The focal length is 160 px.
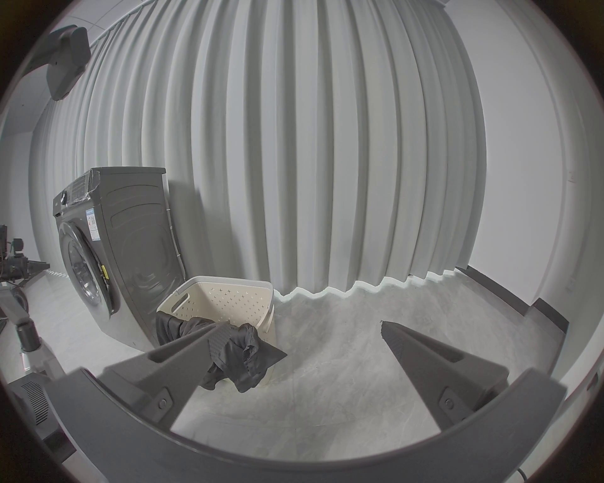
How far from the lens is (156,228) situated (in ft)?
1.95

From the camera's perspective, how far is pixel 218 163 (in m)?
0.79

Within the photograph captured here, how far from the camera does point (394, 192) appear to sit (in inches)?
33.30

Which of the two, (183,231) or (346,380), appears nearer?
(346,380)

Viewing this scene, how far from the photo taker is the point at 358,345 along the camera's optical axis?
0.66m

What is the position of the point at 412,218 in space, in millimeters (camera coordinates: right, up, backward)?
(708, 152, -927)

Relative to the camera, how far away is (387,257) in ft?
3.33

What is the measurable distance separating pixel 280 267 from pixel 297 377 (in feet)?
1.90

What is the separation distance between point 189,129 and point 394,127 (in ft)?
3.82

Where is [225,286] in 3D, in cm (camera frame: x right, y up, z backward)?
(-31.0, -18.4, -61.8)

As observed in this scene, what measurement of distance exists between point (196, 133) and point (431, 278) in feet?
6.29

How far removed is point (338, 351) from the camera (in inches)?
25.50

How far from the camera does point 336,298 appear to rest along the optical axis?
101.8 cm

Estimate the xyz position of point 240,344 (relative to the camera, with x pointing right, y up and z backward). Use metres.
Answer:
(-0.153, -0.255, -0.351)

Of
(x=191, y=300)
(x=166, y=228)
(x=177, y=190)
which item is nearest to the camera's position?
(x=191, y=300)

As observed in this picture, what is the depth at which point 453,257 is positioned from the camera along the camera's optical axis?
107.5 cm

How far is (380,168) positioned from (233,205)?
86.7 cm

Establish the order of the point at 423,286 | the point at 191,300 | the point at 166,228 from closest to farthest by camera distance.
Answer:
the point at 191,300
the point at 166,228
the point at 423,286

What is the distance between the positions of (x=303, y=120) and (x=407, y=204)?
79.1 cm

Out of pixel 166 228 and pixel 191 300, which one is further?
pixel 166 228

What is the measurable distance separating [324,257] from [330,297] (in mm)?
278

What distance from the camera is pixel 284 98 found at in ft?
2.18

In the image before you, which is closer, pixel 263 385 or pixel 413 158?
pixel 263 385
